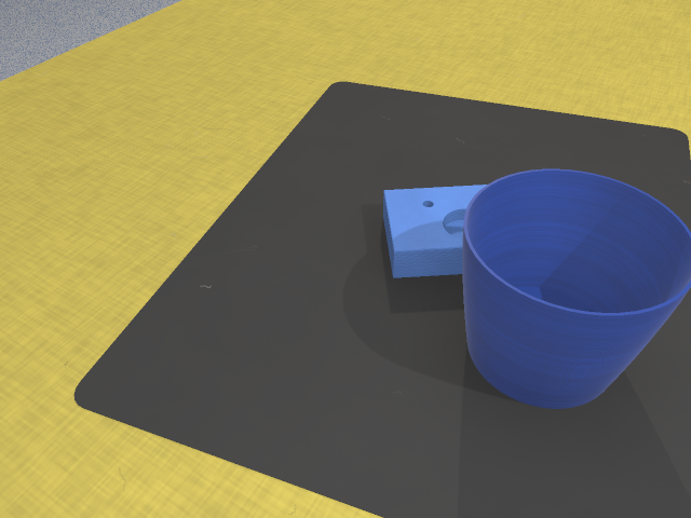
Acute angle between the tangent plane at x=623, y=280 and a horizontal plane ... 81 degrees
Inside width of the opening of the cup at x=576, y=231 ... 9.1 cm
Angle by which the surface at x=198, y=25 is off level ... 0 degrees
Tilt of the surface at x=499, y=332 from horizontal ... 83 degrees
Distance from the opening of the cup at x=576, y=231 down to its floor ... 7.1 cm
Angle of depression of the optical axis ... 43 degrees
